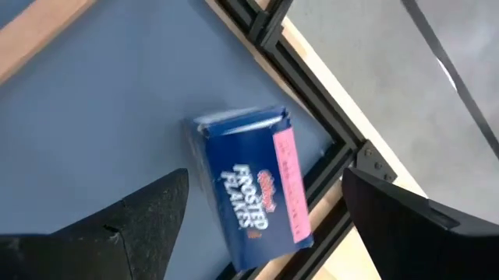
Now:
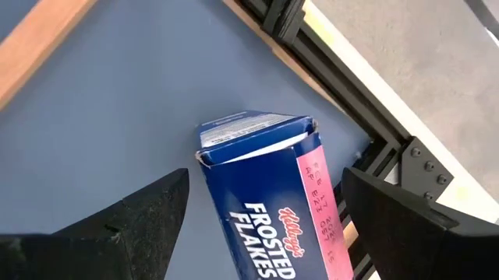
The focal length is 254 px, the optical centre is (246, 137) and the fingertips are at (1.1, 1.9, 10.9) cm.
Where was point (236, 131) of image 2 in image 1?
[227, 115]
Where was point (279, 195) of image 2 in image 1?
[258, 162]
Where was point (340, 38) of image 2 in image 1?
[312, 53]
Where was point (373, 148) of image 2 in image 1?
[334, 148]
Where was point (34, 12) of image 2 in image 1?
[36, 5]
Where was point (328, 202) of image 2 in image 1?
[294, 171]
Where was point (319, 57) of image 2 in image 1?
[294, 68]
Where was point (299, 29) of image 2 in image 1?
[277, 41]
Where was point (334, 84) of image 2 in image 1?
[305, 92]
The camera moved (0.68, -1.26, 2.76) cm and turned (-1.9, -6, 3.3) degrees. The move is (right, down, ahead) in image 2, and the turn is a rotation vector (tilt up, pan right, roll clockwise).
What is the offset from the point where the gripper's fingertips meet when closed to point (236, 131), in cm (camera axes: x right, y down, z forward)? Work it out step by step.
In image 1: (227, 115)
Lens distortion: small
Corrected for the turn = (227, 115) rotated by (1.9, 6, -3.3) degrees = (252, 107)
Shift in y = 107 - 131 = -24 px
Pixels from centre = 107 - 137 = -30 px
Depth = (focal length * move down - pixels from centre * move ahead) / shift = (254 * (-1.26) - (-30) * 2.76) / (-24) = (-320.04 - (-82.8)) / (-24) = -237.24 / (-24) = 9.9 cm
Right of the camera = (x - centre x) * depth / focal length = (236 - 246) * 9.9 / 254 = -0.4 cm
Down from the camera = (y - centre y) * depth / focal length = (131 - 137) * 9.9 / 254 = -0.2 cm
Offset = (right, down, depth) - fingertips = (-0.4, -0.2, 9.9) - (1.1, 1.9, 10.9) = (-1.5, -2.1, -1.0) cm
If I closed now, would that point be between the fingertips? no
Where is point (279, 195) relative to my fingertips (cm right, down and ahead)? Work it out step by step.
In image 1: (258, 162)
Lens distortion: small
Corrected for the turn = (258, 162) rotated by (1.9, 6, -3.3) degrees = (286, 152)
Shift in y = 152 - 195 = -43 px
Pixels from centre = 152 - 137 = 15 px
Depth = (focal length * move down - pixels from centre * move ahead) / shift = (254 * (-1.26) - 15 * 2.76) / (-43) = (-320.04 - 41.4) / (-43) = -361.44 / (-43) = 8.4 cm
Right of the camera = (x - centre x) * depth / focal length = (279 - 246) * 8.4 / 254 = 1.1 cm
Down from the camera = (y - centre y) * depth / focal length = (195 - 137) * 8.4 / 254 = 1.9 cm
Offset = (right, down, depth) - fingertips = (1.1, 1.9, 8.4) - (1.1, 1.9, 10.9) = (0.0, 0.0, -2.5) cm
If I closed now, would that point be between the fingertips? yes
